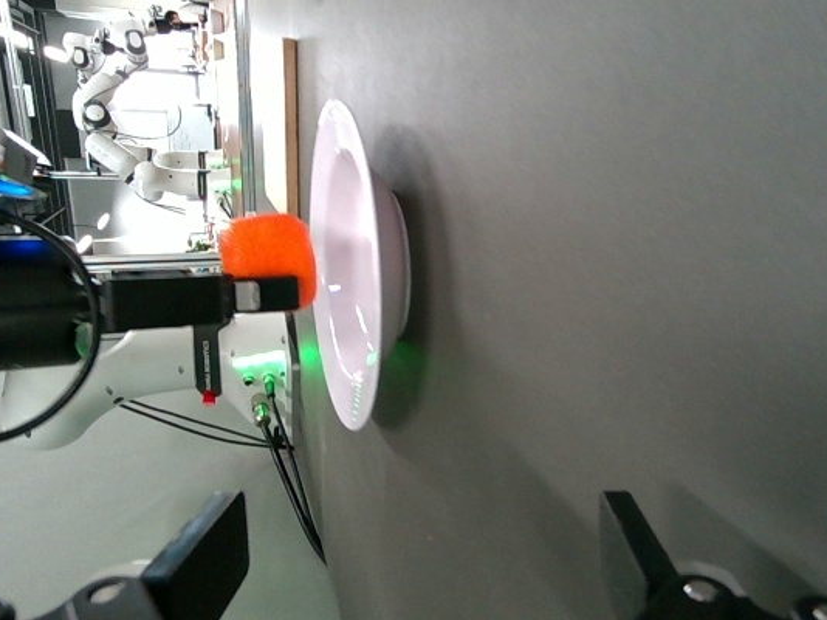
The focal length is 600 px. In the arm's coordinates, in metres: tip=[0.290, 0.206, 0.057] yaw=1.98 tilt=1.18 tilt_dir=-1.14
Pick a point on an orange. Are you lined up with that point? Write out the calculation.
Orange: at (268, 259)
Spot straight below the gripper: (615, 473)
Gap right in the picture ≈ -0.230 m
Gap up in the picture ≈ 0.057 m
Picture right, in the arm's axes = (cos(yaw), sin(yaw)) = (cos(1.98), sin(1.98)) = (-0.398, 0.917)
Picture up, in the arm's axes = (-sin(yaw), cos(yaw)) = (-0.917, -0.398)
Move = gap right × picture right + gap up × picture up = -0.230 × (-0.398, 0.917) + 0.057 × (-0.917, -0.398) = (0.039, -0.234) m
New position = tip + move = (0.290, 0.206) + (0.039, -0.234) = (0.329, -0.028) m
Distance to move = √(0.039² + (-0.234)²) = 0.237 m
Lined up (within 0.02 m)? 0.237 ≥ 0.02, so no
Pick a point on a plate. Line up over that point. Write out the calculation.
Plate: at (356, 282)
Spot straight below the gripper: (615, 473)
Gap right in the picture ≈ -0.279 m
Gap up in the picture ≈ 0.035 m
Picture right, in the arm's axes = (cos(yaw), sin(yaw)) = (cos(1.98), sin(1.98)) = (-0.398, 0.917)
Picture up, in the arm's axes = (-sin(yaw), cos(yaw)) = (-0.917, -0.398)
Move = gap right × picture right + gap up × picture up = -0.279 × (-0.398, 0.917) + 0.035 × (-0.917, -0.398) = (0.079, -0.270) m
New position = tip + move = (0.290, 0.206) + (0.079, -0.270) = (0.369, -0.064) m
Distance to move = √(0.079² + (-0.270)²) = 0.281 m
Lined up before the move (within 0.02 m)? 0.281 ≥ 0.02, so no
